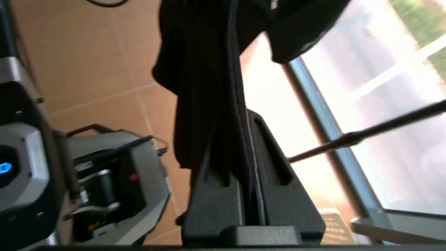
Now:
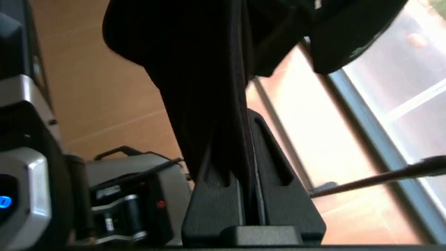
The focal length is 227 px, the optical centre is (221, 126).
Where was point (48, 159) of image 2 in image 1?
[42, 133]
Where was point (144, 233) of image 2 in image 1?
[118, 204]
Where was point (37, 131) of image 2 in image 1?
[28, 108]
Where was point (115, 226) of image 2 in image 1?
[89, 198]
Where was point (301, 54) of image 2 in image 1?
[266, 40]
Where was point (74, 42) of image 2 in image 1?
[30, 12]
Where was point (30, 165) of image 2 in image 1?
[27, 138]
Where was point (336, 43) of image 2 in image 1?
[290, 38]
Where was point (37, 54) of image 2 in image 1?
[18, 36]
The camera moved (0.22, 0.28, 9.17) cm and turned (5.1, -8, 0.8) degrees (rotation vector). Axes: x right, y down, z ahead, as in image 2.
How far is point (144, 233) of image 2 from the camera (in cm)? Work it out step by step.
Same point in image 1: (118, 204)
Lens distortion: small
With the camera's turn undone = (118, 204) rotated by (-5.1, 8, -0.8) degrees = (153, 224)
Shift in x = 153 - 144 = 9 px, too small to triangulate
Depth ~ 86.0 cm
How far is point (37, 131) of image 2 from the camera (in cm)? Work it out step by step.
Same point in image 1: (28, 108)
Lens distortion: small
With the camera's turn undone = (28, 108) rotated by (-5.1, 8, -0.8) degrees = (77, 131)
Shift in x = 77 - 37 = 40 px
Pixels from centre = 77 - 221 = -144 px
Depth = (focal length * move right - pixels from centre * move ahead) / shift = (227 * 0.22 - (-144) * 9.17) / 40 = (49.94 - (-1320.48)) / 40 = 1370.42 / 40 = 34.3 cm
